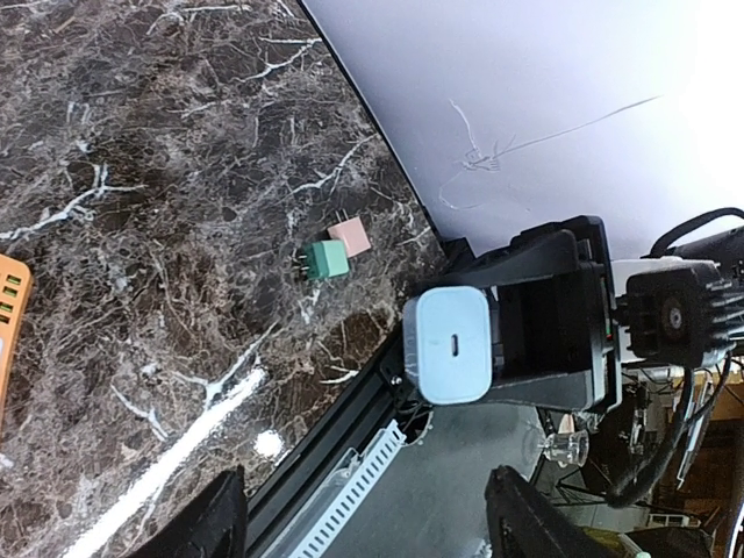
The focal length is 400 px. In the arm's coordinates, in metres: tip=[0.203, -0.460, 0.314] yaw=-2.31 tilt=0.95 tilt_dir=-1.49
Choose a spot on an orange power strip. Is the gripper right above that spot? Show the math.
Orange power strip: pixel (14, 272)
Where the gripper would land: (137, 399)
Offset right in the picture ≈ -0.119 m
Offset up in the picture ≈ 0.092 m
Picture right, in the arm's axes = (cos(yaw), sin(yaw)) = (cos(-2.31), sin(-2.31)) = (-0.674, -0.739)
Picture up, in the arm's axes = (-sin(yaw), cos(yaw)) = (0.739, -0.674)
Move = offset right × picture right + offset up × picture up = -0.119 × (-0.674, -0.739) + 0.092 × (0.739, -0.674) = (0.148, 0.026) m
New position = tip + move = (0.203, -0.460) + (0.148, 0.026) = (0.351, -0.434) m
Length of the move = √(0.148² + 0.026²) = 0.150 m
Lined up (within 0.02 m)? 0.150 ≥ 0.02, so no
